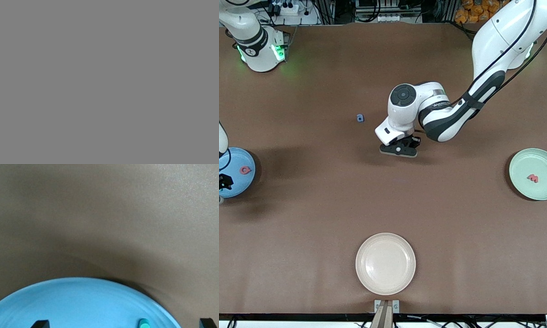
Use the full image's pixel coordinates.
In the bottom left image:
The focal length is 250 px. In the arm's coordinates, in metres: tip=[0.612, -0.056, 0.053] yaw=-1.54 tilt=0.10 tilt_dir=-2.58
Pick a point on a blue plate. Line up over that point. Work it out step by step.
Blue plate: pixel (10, 315)
Where the gripper would land: (125, 291)
Gap right in the picture ~ -0.096 m
Gap up in the picture ~ -0.018 m
Picture right, in the arm's axes = (cos(yaw), sin(yaw)) = (cos(-1.54), sin(-1.54)) = (0.031, -1.000)
Picture up, in the arm's axes = (-sin(yaw), cos(yaw)) = (1.000, 0.031)
Move = gap right * picture right + gap up * picture up = -0.096 * (0.031, -1.000) + (-0.018) * (1.000, 0.031) = (-0.021, 0.095) m
New position = tip + move = (0.612, -0.056) + (-0.021, 0.095) = (0.591, 0.039) m
Length of the move = sqrt((-0.021)**2 + 0.095**2) = 0.097 m
Lined up to begin with (within 0.02 m)? 0.097 >= 0.02, so no
